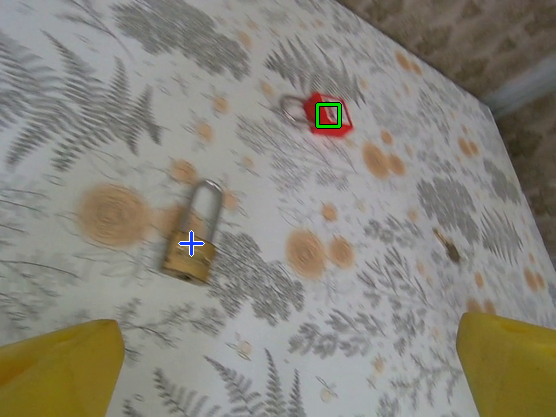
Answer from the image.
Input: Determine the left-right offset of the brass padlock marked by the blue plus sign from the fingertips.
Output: 5.8 centimeters left.
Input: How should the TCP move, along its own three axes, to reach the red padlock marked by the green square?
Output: 4.5 centimeters right, 0.9 centimeters up, 27.5 centimeters forward.
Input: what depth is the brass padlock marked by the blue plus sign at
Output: ~21.1 centimeters.
